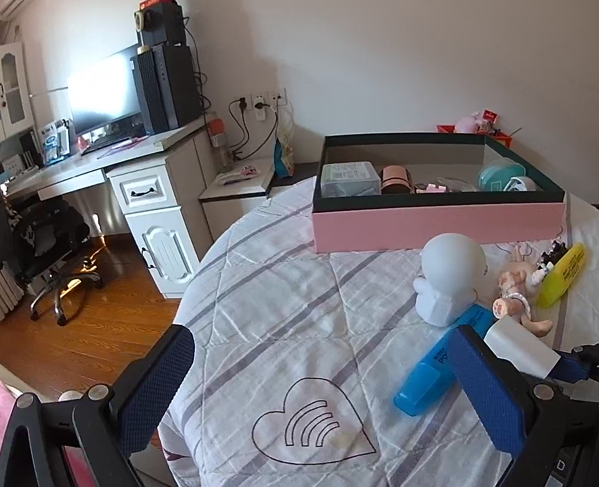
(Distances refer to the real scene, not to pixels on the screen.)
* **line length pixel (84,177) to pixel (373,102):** 1.33 m
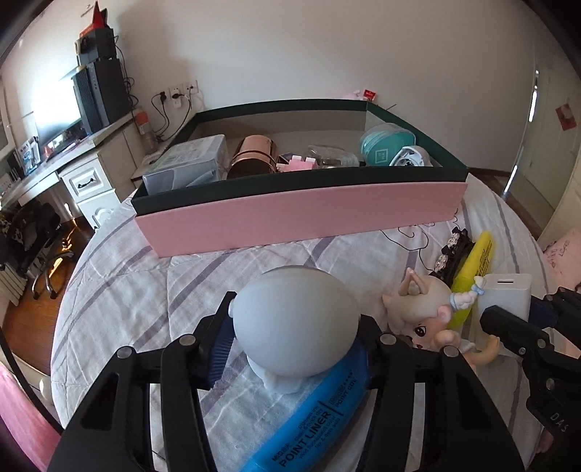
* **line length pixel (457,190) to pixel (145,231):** 0.26 m
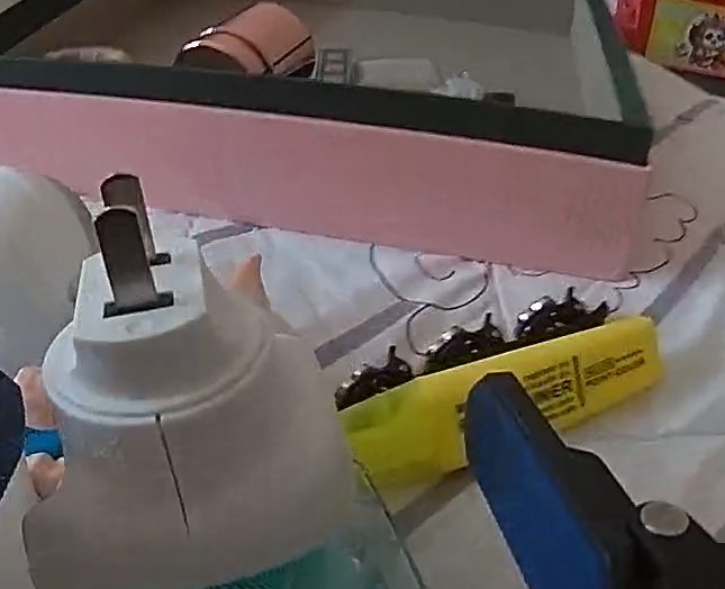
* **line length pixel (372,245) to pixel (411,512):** 0.11 m
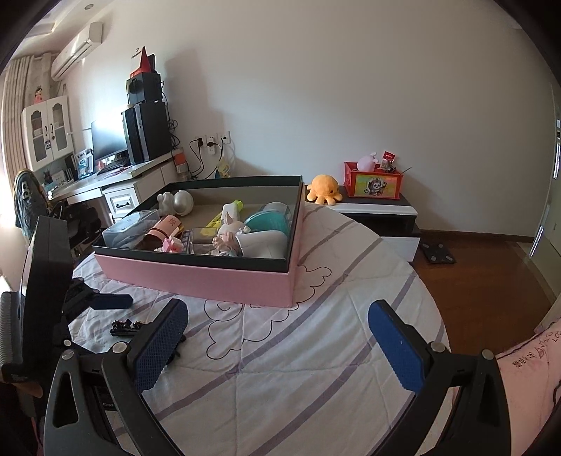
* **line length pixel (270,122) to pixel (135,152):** 0.85 m
